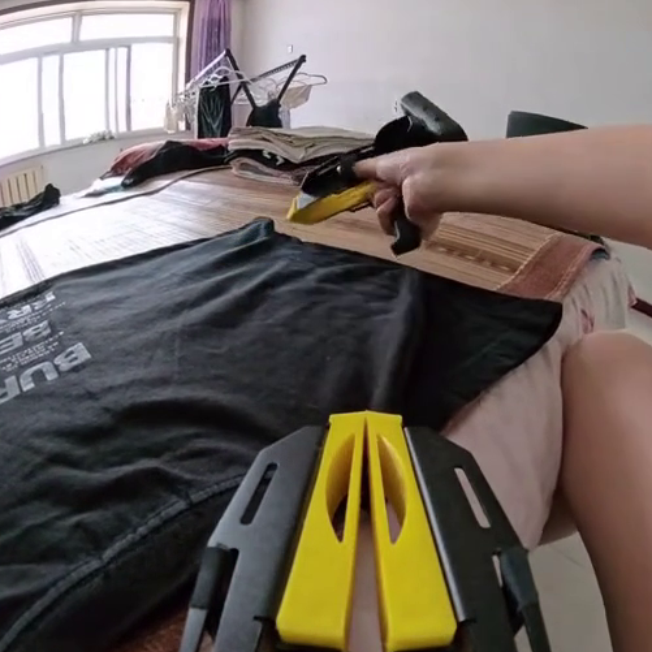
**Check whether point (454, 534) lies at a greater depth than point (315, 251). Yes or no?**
no

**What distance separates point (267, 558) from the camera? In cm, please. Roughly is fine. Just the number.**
7

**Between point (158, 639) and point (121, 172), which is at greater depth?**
point (121, 172)

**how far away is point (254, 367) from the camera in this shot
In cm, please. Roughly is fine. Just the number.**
29

